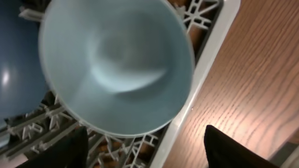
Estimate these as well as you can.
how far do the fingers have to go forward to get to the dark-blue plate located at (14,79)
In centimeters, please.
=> Something like 9.1 centimeters.
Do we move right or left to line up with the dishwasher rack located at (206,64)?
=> The dishwasher rack located at (206,64)? right.
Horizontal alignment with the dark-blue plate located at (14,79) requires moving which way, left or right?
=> It's left for the dark-blue plate located at (14,79).
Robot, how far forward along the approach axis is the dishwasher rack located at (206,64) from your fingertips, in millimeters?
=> 122 millimeters in the pointing direction.
